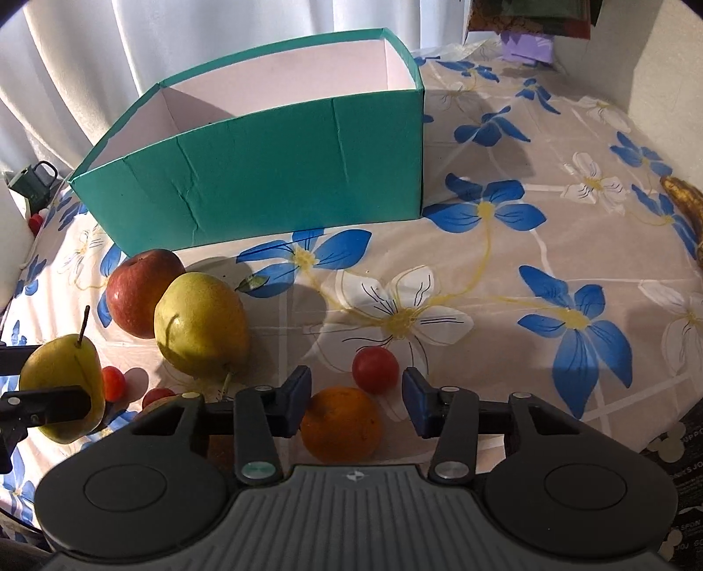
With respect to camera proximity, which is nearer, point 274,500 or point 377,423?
point 274,500

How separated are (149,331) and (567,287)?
29.7 centimetres

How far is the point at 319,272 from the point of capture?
23.3 centimetres

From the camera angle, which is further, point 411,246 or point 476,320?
point 411,246

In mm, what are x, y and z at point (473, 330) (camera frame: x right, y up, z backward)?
(74, -22, -195)

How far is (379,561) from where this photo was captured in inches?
1.38

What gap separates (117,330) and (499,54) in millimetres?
725

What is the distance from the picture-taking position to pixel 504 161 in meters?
0.282

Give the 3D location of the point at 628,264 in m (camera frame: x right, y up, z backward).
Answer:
(0.232, 0.027, -0.206)

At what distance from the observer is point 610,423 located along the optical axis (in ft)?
0.483

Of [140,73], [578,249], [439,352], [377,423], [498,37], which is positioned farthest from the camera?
[498,37]

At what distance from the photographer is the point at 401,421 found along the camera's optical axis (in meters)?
0.173

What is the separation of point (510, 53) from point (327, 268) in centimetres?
41.2

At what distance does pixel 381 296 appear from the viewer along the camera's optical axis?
0.217 metres

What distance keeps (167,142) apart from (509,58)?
1.473ft

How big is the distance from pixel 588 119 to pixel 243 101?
473mm

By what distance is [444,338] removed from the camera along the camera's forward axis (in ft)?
0.640

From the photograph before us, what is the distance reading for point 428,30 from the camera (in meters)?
0.430

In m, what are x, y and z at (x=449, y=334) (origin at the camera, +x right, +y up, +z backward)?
(0.058, -0.024, -0.196)

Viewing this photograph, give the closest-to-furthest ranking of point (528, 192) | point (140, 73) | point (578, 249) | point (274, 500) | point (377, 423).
point (274, 500) < point (377, 423) < point (578, 249) < point (528, 192) < point (140, 73)

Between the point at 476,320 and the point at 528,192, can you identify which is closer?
the point at 476,320

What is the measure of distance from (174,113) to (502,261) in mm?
416

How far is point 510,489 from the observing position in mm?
47
